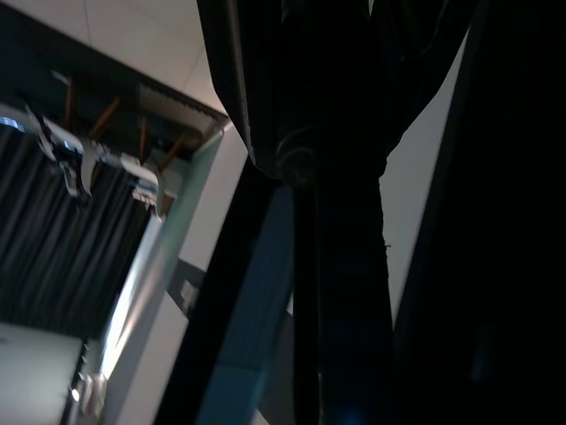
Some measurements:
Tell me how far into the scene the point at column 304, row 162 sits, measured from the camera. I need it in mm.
66 mm.
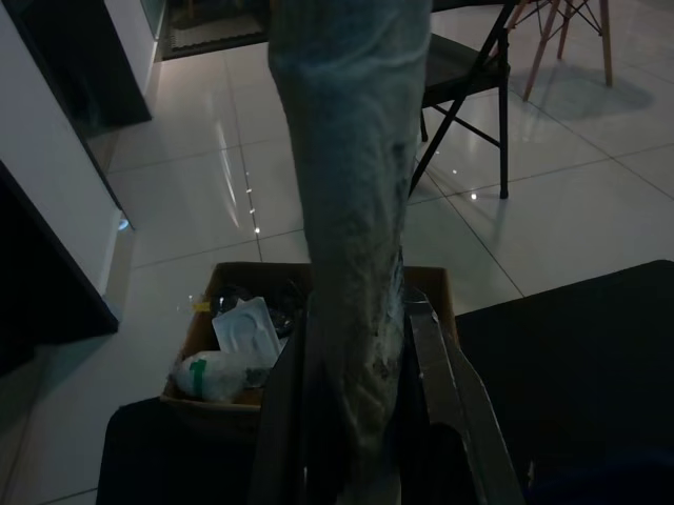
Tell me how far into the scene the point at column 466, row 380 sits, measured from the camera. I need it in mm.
69 mm.
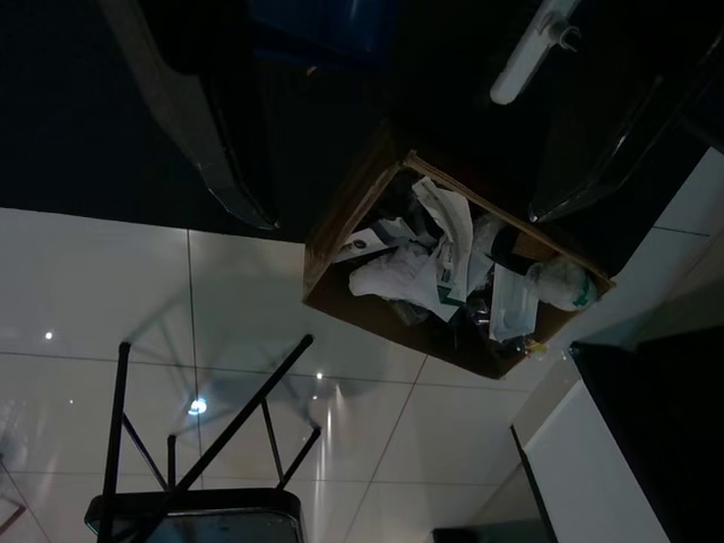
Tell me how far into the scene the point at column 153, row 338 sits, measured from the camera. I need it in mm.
1075 mm.
